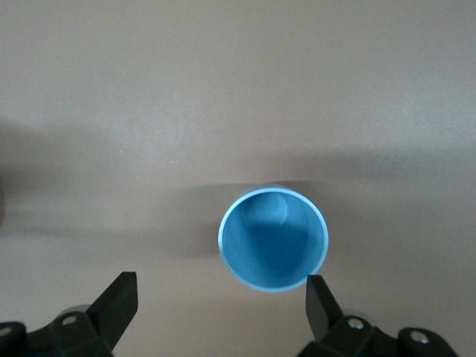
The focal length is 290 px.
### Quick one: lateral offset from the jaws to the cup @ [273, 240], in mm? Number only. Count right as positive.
44

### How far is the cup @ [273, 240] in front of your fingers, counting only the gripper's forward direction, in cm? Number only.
13.5

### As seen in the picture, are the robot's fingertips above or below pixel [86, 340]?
above

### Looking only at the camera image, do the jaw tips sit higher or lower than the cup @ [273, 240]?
lower

